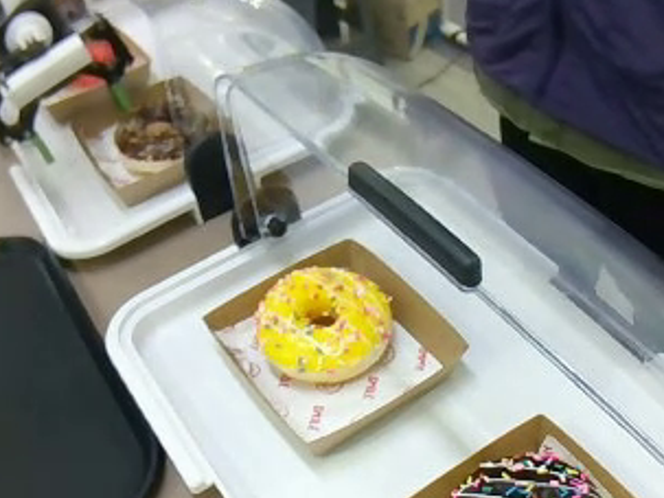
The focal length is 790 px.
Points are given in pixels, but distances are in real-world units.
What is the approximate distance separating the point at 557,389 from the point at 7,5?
53.2 centimetres

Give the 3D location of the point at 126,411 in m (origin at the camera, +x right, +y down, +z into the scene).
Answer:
(-0.147, 0.113, 0.543)

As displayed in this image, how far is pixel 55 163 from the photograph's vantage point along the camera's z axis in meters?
0.780

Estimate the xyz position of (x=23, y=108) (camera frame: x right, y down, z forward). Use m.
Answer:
(-0.257, -0.123, 0.627)

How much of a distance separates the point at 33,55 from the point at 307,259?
0.941ft

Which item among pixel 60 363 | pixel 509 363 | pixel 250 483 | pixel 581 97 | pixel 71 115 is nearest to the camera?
pixel 250 483

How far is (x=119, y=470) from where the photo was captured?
507 mm

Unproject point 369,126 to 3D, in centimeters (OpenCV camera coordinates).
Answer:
(2.1, -7.1, 45.2)

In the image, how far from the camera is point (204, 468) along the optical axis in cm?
47.5

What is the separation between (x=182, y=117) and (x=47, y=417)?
1.101ft

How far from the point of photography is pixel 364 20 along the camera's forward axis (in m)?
2.484

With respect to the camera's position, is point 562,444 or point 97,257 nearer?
point 562,444

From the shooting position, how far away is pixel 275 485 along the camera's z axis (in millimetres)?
481

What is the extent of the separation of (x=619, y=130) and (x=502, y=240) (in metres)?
0.312

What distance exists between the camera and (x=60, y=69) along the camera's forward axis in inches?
24.38

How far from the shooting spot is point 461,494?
425 mm

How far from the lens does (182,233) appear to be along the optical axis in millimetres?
678

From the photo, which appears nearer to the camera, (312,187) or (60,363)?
(60,363)

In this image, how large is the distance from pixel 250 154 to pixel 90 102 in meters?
0.314

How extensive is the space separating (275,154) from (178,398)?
0.206 meters

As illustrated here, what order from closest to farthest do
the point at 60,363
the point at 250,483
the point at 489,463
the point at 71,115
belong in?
the point at 489,463 < the point at 250,483 < the point at 60,363 < the point at 71,115

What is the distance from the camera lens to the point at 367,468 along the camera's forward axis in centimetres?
48.5

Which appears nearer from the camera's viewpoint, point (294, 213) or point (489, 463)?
point (489, 463)
